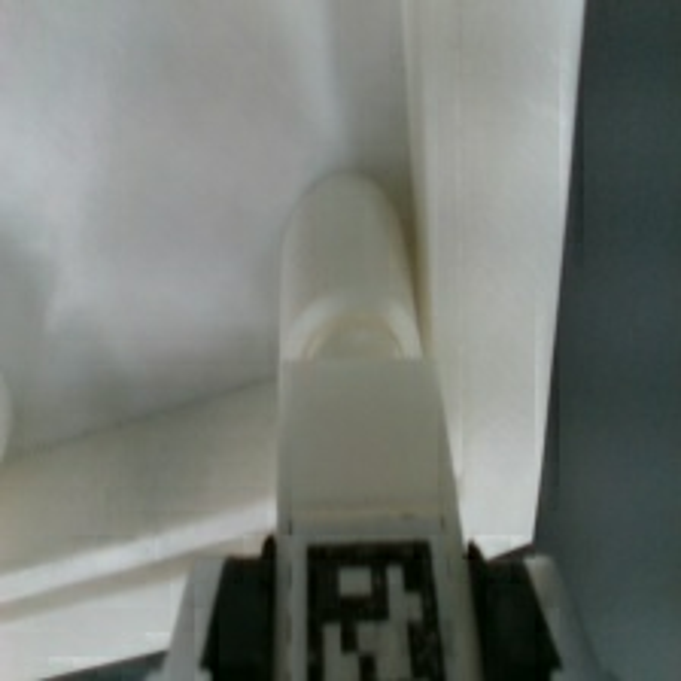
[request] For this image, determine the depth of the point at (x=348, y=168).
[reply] about 123 millimeters
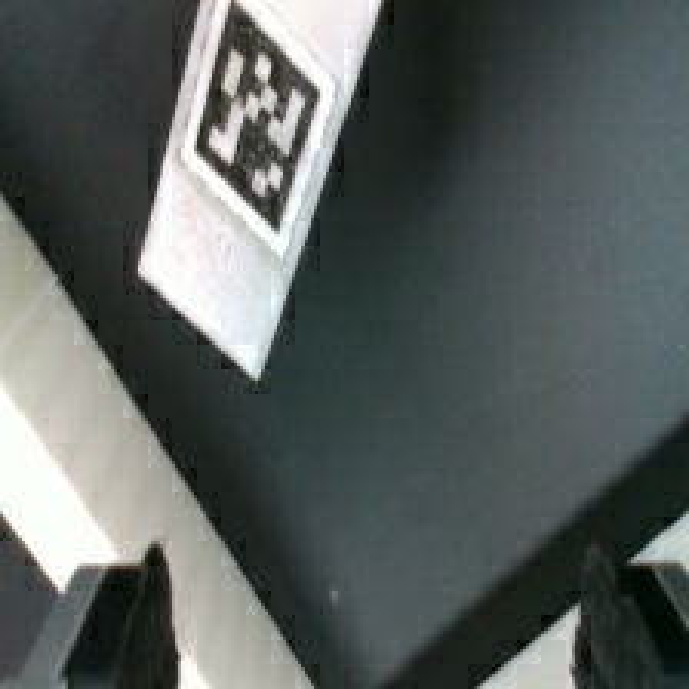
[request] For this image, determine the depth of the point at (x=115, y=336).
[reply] about 147 millimeters
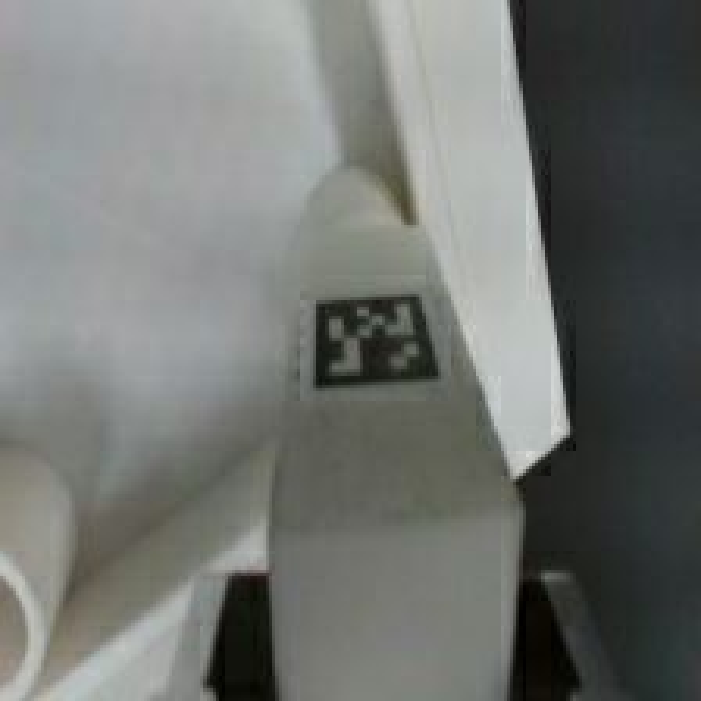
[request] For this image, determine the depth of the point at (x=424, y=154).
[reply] about 120 millimeters
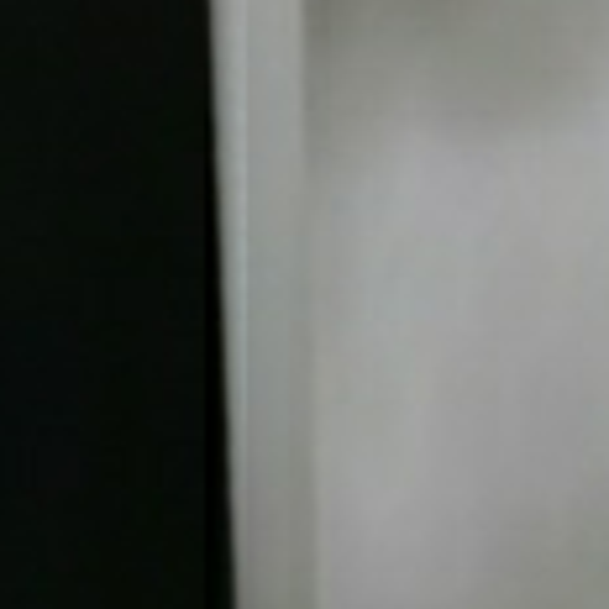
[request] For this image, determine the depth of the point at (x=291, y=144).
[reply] about 92 millimeters
